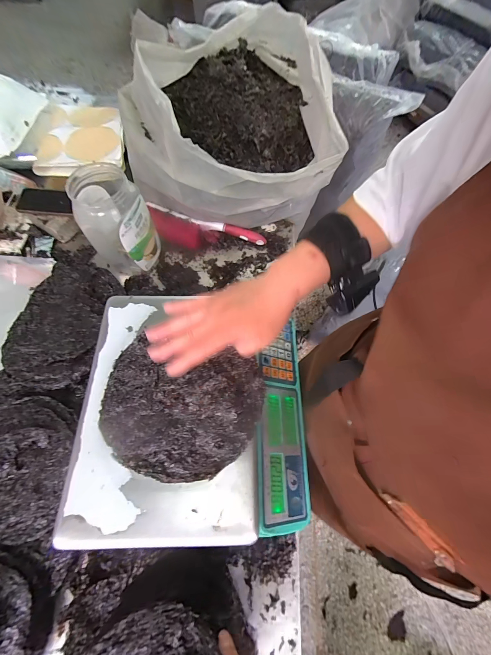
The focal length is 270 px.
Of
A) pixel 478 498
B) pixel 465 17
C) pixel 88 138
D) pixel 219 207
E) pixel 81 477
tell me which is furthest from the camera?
pixel 465 17

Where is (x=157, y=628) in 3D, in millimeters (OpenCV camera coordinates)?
(-99, 341, 308)

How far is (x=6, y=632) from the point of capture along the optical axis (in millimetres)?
375

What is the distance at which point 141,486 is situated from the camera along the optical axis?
32.4 centimetres

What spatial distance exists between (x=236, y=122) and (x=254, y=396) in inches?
28.73

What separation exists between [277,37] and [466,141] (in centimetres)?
97.5

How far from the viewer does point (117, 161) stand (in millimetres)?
805

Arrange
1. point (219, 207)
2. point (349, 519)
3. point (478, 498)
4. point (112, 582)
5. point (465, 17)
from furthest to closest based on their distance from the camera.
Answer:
point (465, 17)
point (219, 207)
point (112, 582)
point (349, 519)
point (478, 498)

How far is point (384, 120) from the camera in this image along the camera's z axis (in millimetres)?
788

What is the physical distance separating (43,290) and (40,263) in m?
0.091

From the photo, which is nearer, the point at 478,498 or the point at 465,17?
the point at 478,498

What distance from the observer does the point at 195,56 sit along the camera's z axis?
29.64 inches

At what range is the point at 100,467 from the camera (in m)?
0.334

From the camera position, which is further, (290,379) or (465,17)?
(465,17)

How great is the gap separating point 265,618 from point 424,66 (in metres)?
2.485

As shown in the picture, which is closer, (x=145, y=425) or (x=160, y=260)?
(x=145, y=425)

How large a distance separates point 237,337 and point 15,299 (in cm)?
68.6

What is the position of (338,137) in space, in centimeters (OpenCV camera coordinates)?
(20.3, -41.4, 59.1)

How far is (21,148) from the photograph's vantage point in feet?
2.893

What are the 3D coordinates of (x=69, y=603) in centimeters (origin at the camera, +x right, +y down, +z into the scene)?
(-26.4, 41.5, 40.8)

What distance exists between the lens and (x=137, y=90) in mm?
692

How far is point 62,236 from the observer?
0.709m

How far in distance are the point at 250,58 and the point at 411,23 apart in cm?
161.7
